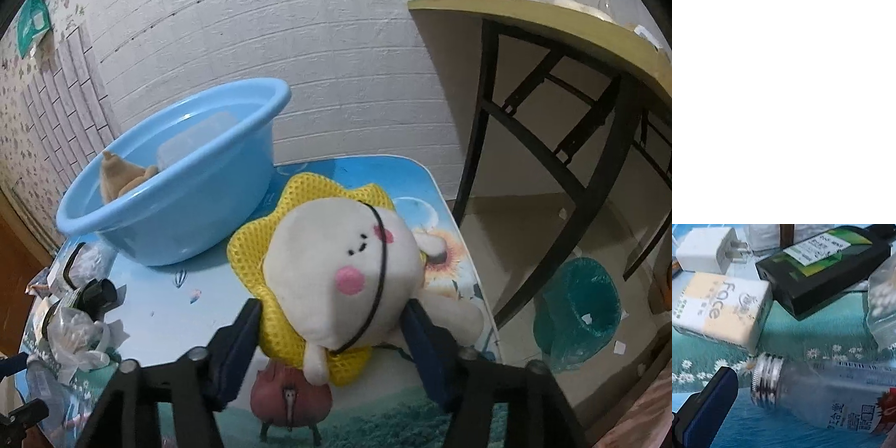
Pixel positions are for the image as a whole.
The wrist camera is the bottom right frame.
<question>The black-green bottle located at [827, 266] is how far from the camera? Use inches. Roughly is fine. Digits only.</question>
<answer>6</answer>
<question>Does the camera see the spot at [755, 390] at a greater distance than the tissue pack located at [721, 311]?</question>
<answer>No</answer>
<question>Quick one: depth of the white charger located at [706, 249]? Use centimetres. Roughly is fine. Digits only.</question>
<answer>17</answer>
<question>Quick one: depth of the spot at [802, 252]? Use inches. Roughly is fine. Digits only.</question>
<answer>6</answer>
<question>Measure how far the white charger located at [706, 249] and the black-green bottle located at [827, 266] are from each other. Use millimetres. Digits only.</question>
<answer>98</answer>
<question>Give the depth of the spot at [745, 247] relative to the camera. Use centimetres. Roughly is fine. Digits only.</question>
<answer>18</answer>
